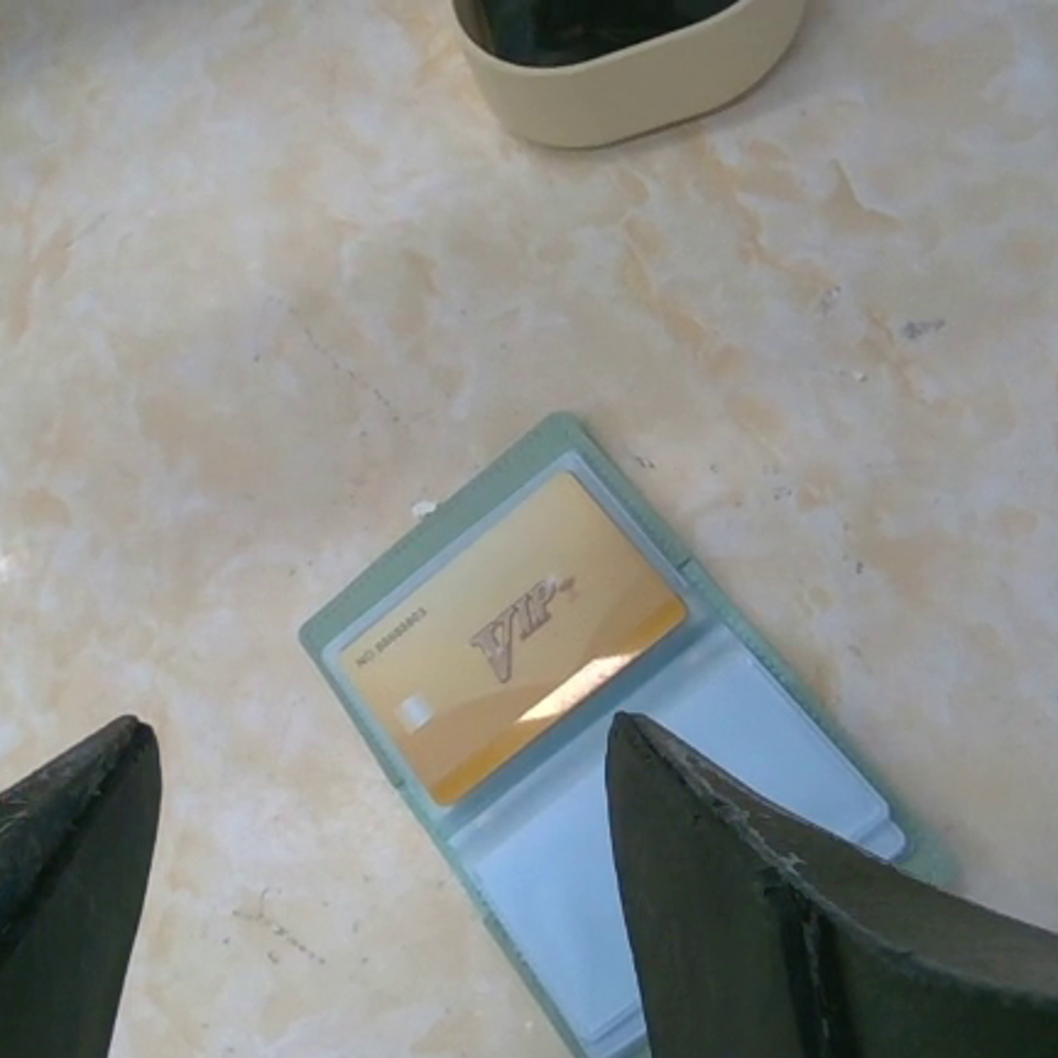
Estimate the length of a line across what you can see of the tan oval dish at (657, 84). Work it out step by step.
True size ~ 8.5 cm
Edge pixels: (473, 73), (765, 73)
Size in the image = 765 - 473 = 292 px
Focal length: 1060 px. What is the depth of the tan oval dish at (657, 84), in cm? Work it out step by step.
Depth = focal length * true size / size in the image = 1060 * 8.5 / 292 = 30.9 cm
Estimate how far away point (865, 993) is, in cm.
6.9
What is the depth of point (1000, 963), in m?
0.07
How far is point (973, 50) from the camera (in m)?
0.29
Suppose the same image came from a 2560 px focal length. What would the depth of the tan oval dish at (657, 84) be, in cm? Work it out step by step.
Depth = focal length * true size / size in the image = 2560 * 8.5 / 292 = 74.5 cm
